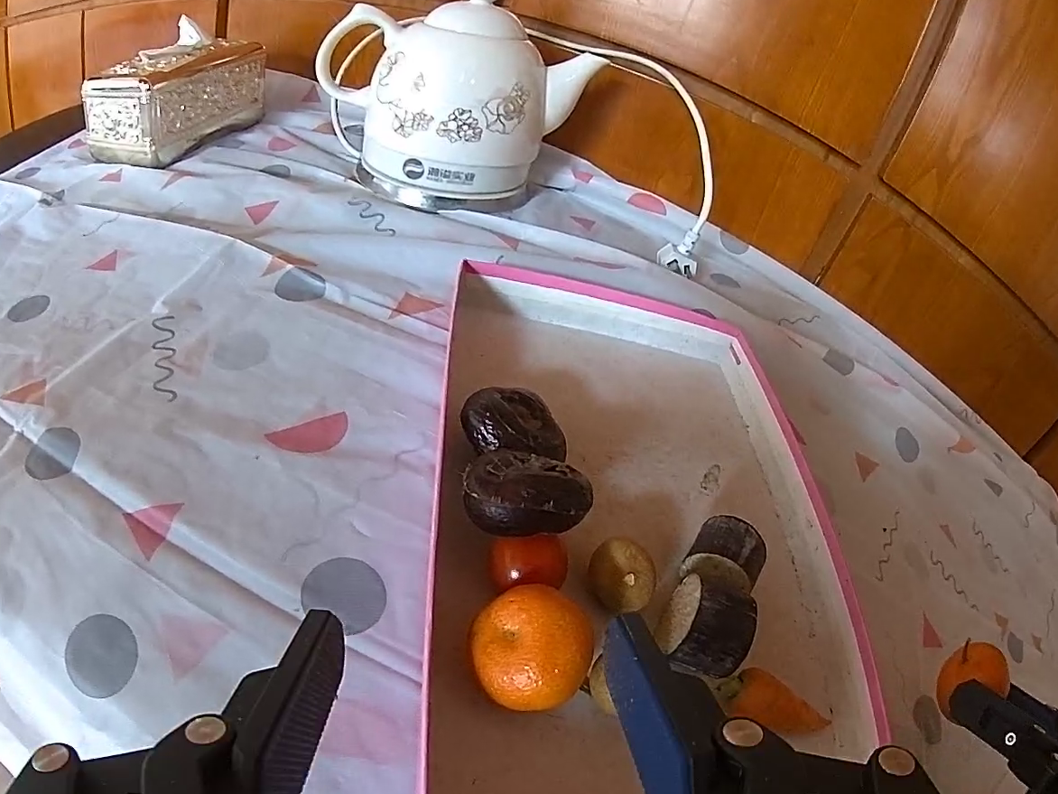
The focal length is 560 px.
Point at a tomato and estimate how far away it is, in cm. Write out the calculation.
Position in the image: (533, 556)
Edges: (489, 564), (567, 559)
Size in pixels = sqrt((567 - 489)^2 + (564 - 559)^2) = 78 px
Real size ≈ 2.8 cm
Distance from the camera = focal length * real size / size in pixels = 560 * 2.8 / 78 = 20.1 cm
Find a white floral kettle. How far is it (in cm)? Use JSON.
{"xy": [463, 100], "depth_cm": 33.5}
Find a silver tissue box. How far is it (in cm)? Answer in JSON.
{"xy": [157, 104], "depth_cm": 34.8}
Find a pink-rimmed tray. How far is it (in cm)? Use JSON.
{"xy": [663, 402], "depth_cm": 29.7}
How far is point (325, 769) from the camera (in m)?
0.15
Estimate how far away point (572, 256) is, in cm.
36.1
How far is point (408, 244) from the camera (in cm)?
33.7
